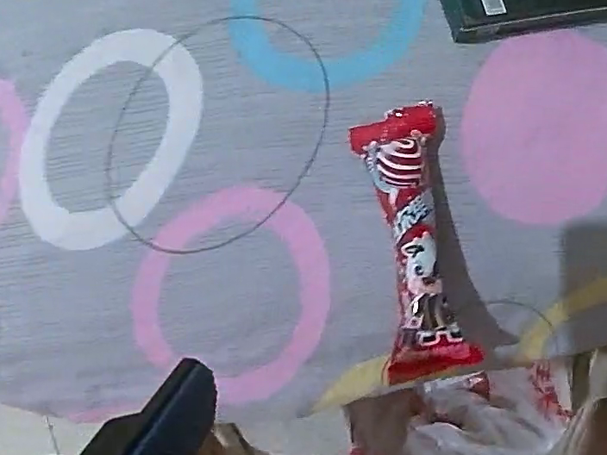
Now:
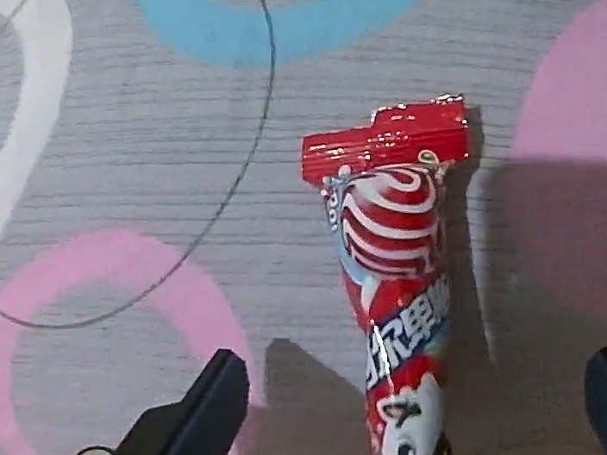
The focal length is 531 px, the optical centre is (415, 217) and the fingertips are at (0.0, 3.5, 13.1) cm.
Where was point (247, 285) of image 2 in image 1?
[323, 211]
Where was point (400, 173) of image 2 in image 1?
[403, 141]
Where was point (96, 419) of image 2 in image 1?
[222, 311]
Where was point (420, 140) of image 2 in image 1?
[411, 125]
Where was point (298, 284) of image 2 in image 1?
[353, 207]
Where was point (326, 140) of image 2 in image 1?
[362, 129]
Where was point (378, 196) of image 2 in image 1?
[393, 150]
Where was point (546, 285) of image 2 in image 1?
[488, 201]
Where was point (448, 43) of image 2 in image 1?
[423, 73]
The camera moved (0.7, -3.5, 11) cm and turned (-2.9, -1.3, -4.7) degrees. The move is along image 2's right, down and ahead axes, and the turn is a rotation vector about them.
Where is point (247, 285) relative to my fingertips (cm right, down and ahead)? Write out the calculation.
Same point in image 1: (323, 211)
Lens distortion: small
Corrected for the turn = (323, 211) rotated by (2.9, 1.3, 4.7) degrees = (337, 177)
Disparity in y = 177 - 285 = -108 px
Pixels from centre = 177 - 217 = -40 px
Depth = (focal length · move down - pixels from centre · move ahead) / disparity = (531 · (-3.5) - (-40) · 11) / (-108) = (-1858.5 - (-440)) / (-108) = -1418.5 / (-108) = 13.1 cm
Right of the camera ≈ -4.3 cm
Down from the camera ≈ 1.8 cm
Offset = (right, down, depth) - fingertips = (-4.3, 1.8, 13.1) - (0.0, 3.5, 13.1) = (-4.3, -1.7, 0.0) cm
Between the fingers? maybe
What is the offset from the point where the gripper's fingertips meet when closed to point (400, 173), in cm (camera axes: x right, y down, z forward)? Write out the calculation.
Same point in image 1: (403, 141)
Lens distortion: small
Corrected for the turn = (403, 141) rotated by (2.9, 1.3, 4.7) degrees = (422, 113)
Disparity in y = 113 - 173 = -60 px
Pixels from centre = 113 - 217 = -104 px
Depth = (focal length · move down - pixels from centre · move ahead) / disparity = (531 · (-3.5) - (-104) · 11) / (-60) = (-1858.5 - (-1144)) / (-60) = -714.5 / (-60) = 11.9 cm
Right of the camera = (x - centre x) · depth / focal length = (400 - 415) · 11.9 / 531 = -0.3 cm
Down from the camera = (y - centre y) · depth / focal length = (173 - 217) · 11.9 / 531 = -1.0 cm
Offset = (right, down, depth) - fingertips = (-0.3, -1.0, 11.9) - (0.0, 3.5, 13.1) = (-0.3, -4.5, -1.2) cm
Between the fingers? no
